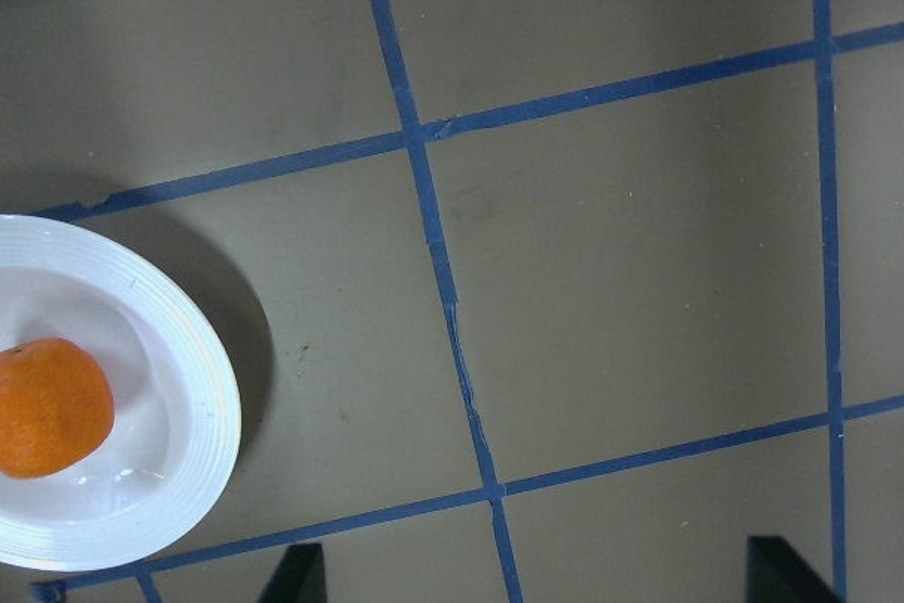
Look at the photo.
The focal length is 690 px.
> you're the gripper. is the orange at pixel (57, 413) less than 7 inches from your fingertips? Answer yes or no.
No.
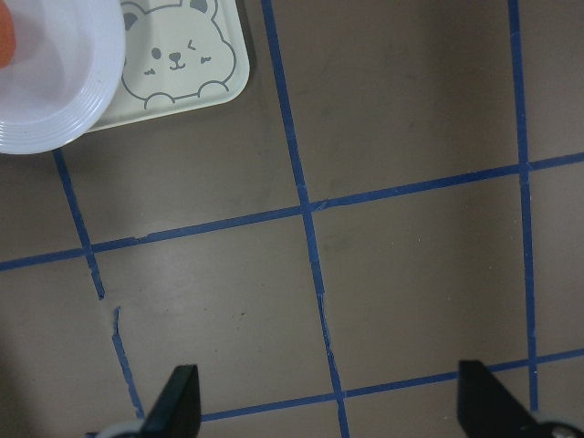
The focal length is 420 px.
> you're the gripper. is the orange at pixel (6, 26) less than 10 inches from your fingertips? Answer yes or no.
No.
